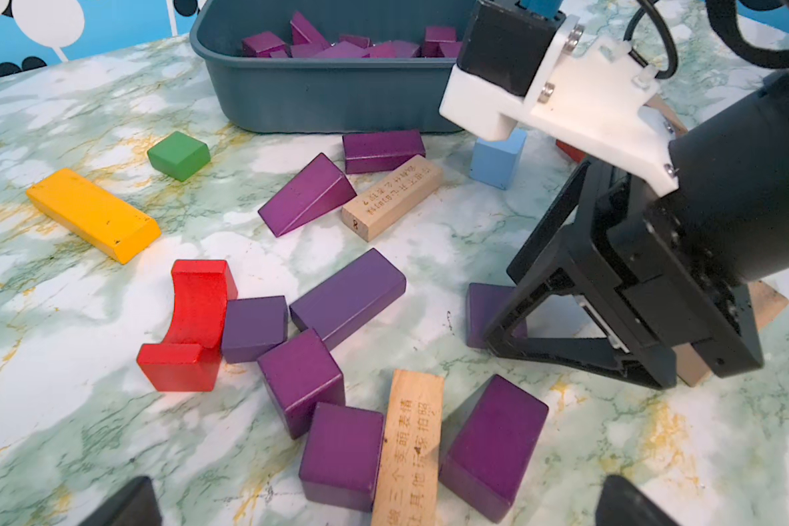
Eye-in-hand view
the light-blue block distance from fingertips (inches): 10
tool tip to the storage bin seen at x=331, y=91 (inches): 11
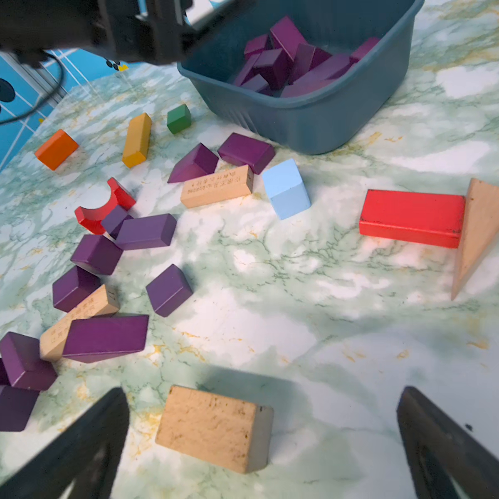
the red bar distance from fingertips (inches): 6
tool tip to the light-blue block seen at x=285, y=187 (inches): 6
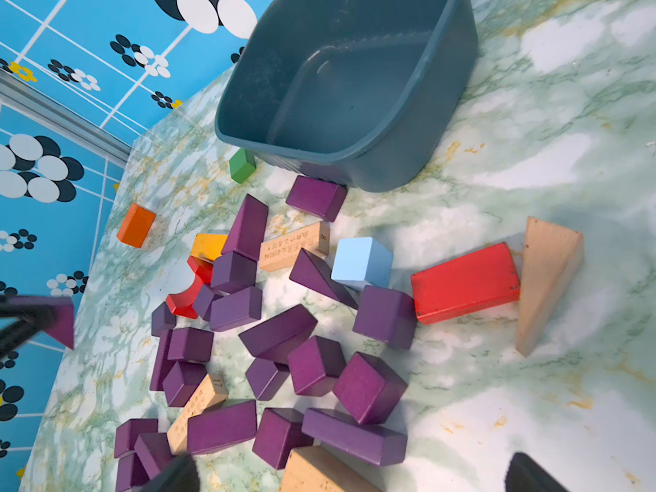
the purple bar distance from fingertips (inches): 4
tool tip to the red block (inches): 5
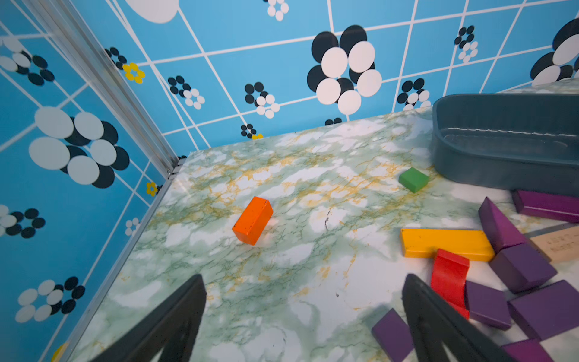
the red arch distance from fingertips (inches): 8
tool tip to the orange block seen at x=253, y=220 (inches): 8
